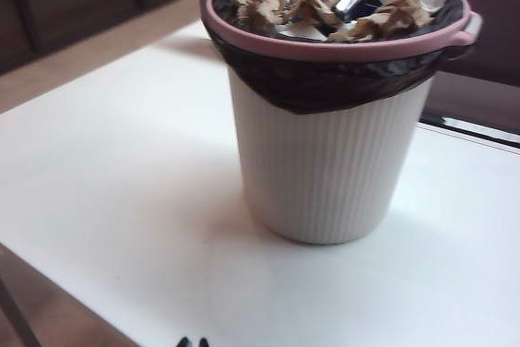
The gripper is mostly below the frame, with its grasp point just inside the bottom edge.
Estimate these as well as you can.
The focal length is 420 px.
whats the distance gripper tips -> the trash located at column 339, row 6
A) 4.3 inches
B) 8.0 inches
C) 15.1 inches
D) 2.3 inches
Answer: C)
